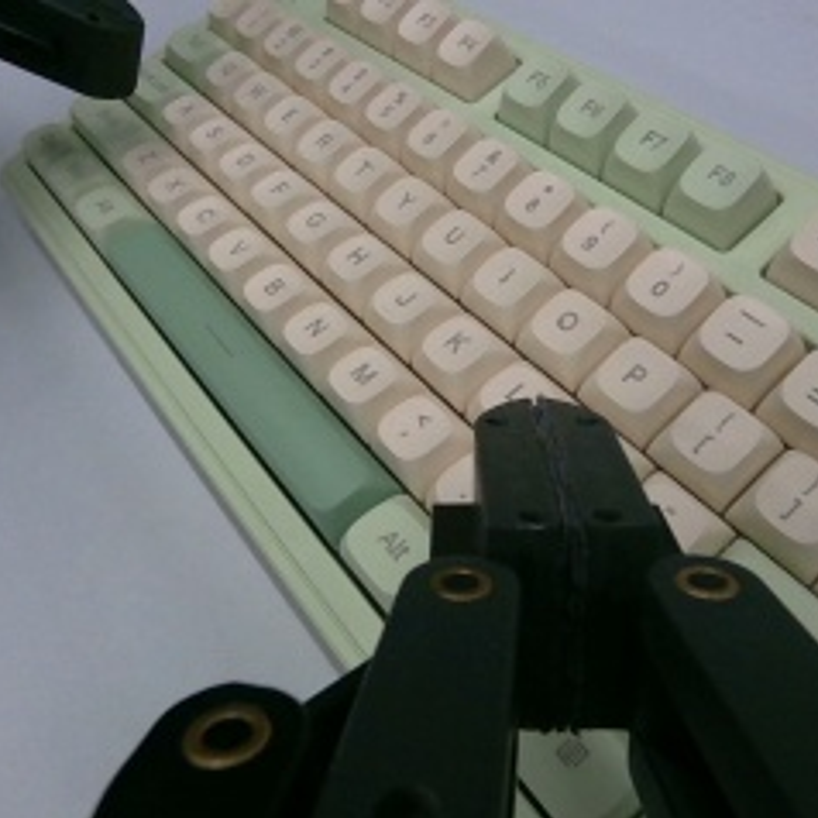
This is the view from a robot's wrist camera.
the green spacebar at pixel column 335, row 482 width across (mm): 17
distance camera to the keyboard at pixel column 386, row 231 (mm): 184
spatial distance the keyboard at pixel column 386, row 231 to the green spacebar at pixel column 335, row 482 (mm): 69
